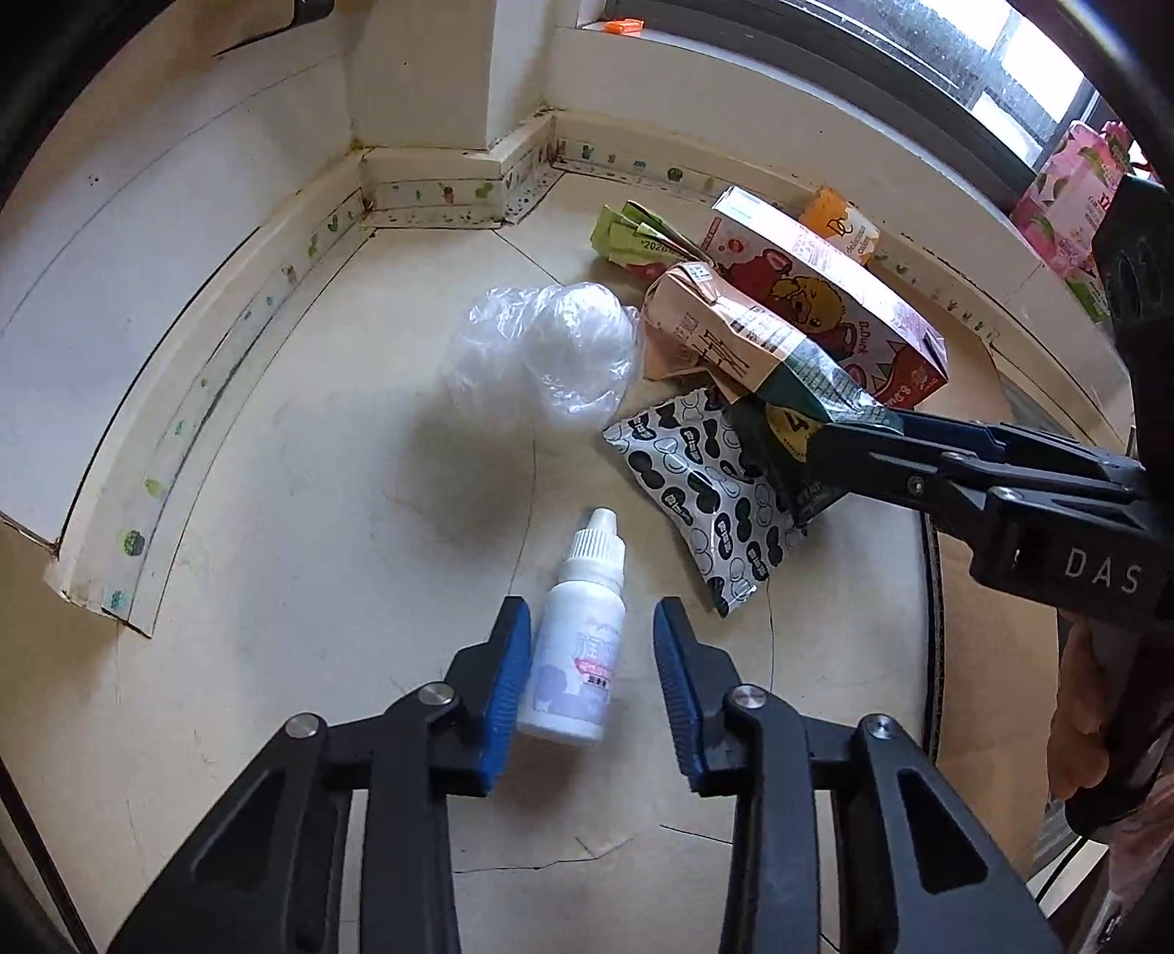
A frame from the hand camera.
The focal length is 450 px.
Query: In a depth map where nearer surfaces are rendered brighter, which of the green crumpled wrapper seen at column 632, row 234 or the small white dropper bottle seen at column 569, row 648 would appear darker?
Result: the green crumpled wrapper
Query: Is the claim 'the green crumpled wrapper seen at column 632, row 234 is nearer the camera than the small white dropper bottle seen at column 569, row 648' false?
Result: yes
